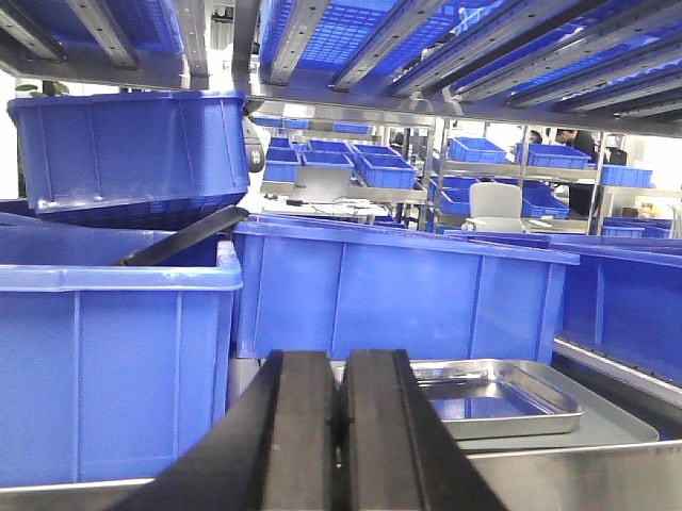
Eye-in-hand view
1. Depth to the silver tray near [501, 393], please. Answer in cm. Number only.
63.1
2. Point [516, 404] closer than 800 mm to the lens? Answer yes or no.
Yes.
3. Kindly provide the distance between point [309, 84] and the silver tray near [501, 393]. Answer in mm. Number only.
805
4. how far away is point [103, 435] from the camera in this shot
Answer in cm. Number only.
38.5
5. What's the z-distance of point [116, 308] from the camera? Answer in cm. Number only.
37.4
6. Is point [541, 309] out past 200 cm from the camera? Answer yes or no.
No.
